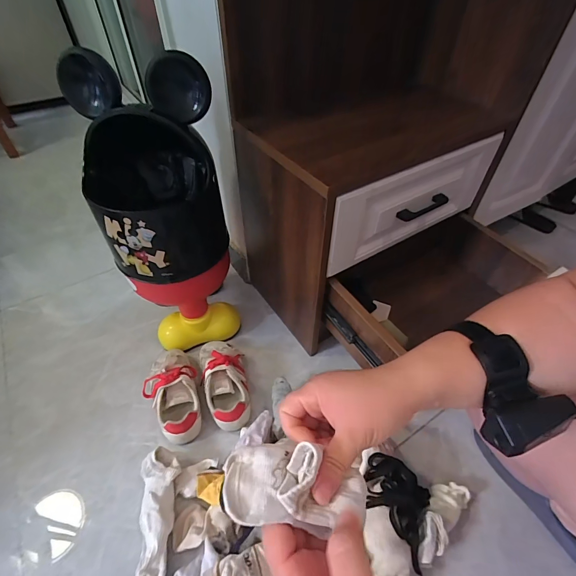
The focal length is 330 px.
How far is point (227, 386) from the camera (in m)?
0.664
